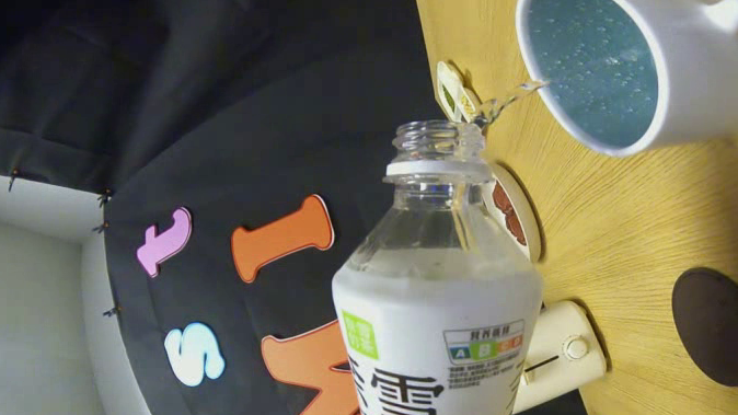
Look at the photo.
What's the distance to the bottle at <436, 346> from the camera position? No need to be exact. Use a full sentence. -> The distance between the lens and the bottle at <436, 346> is 7 cm.
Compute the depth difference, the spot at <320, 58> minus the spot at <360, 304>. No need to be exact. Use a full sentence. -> The extra depth of the spot at <320, 58> over the spot at <360, 304> is 99 cm.
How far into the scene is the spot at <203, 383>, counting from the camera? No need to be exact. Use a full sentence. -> Judging by eye, the spot at <203, 383> is 85 cm from the camera.
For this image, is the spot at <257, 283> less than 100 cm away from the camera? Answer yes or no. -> Yes.
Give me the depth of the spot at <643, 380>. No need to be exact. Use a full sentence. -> Along the camera's viewing axis, the spot at <643, 380> is 24 cm out.
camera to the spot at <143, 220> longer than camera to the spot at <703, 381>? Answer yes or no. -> Yes.
